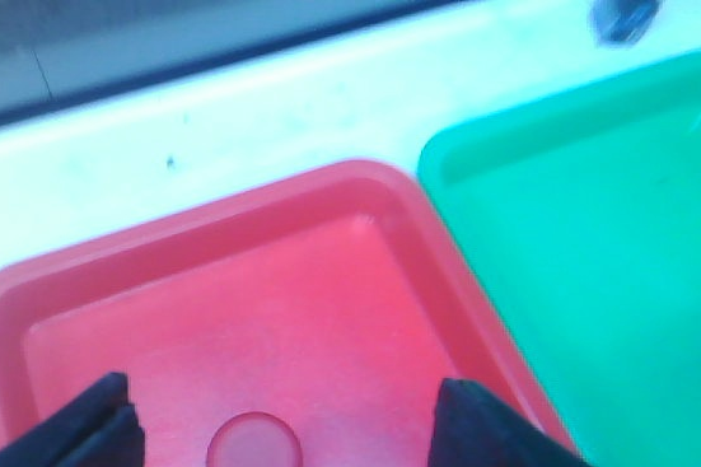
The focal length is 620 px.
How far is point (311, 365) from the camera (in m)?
0.343
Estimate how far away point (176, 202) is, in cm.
38.9
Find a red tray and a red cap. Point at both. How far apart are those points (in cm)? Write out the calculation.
Red tray: at (314, 299), depth ≈ 36.1 cm
Red cap: at (256, 452), depth ≈ 24.5 cm
Offset in the image plane ≈ 6.2 cm
Depth offset = 36.1 − 24.5 = 11.6 cm
Straight-line distance = √(offset in the image plane² + depth offset²) = √(6.2² + 11.6²) = 13.2 cm
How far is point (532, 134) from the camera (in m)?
0.403
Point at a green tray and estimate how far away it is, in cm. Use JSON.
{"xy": [566, 194], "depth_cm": 40.7}
